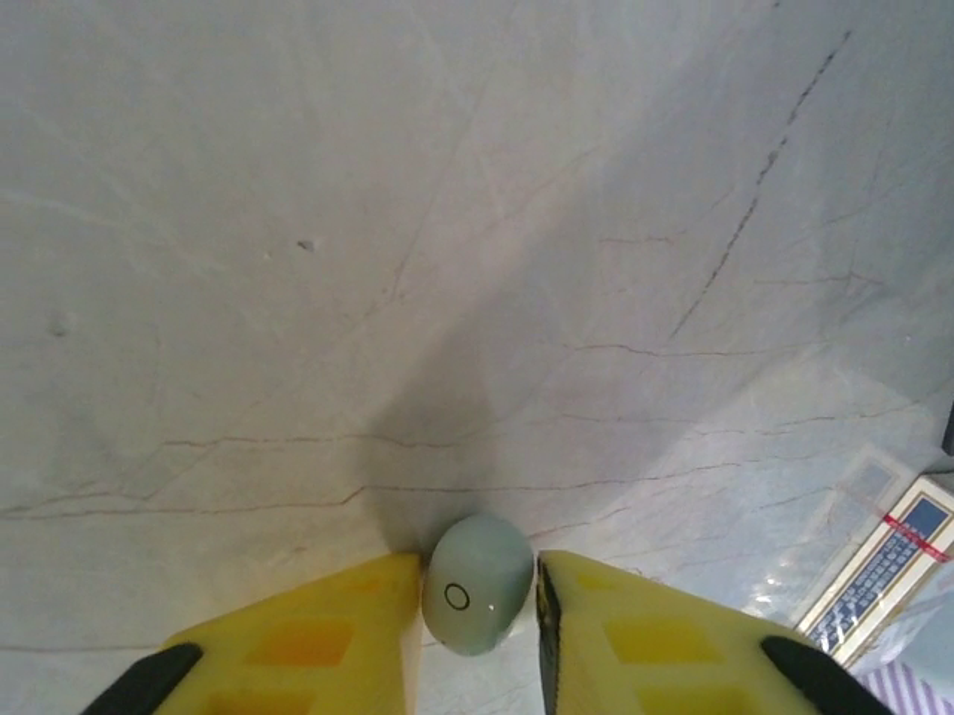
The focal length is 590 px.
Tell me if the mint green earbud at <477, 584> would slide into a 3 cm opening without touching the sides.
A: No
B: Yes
B
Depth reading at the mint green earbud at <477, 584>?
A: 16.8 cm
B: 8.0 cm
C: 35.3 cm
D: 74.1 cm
B
